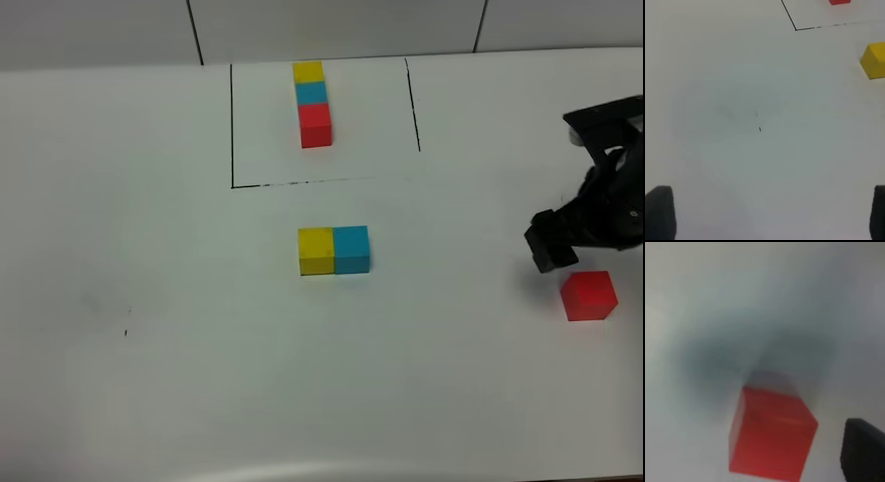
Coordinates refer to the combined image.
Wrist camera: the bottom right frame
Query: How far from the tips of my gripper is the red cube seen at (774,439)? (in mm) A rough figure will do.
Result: Around 46 millimeters.
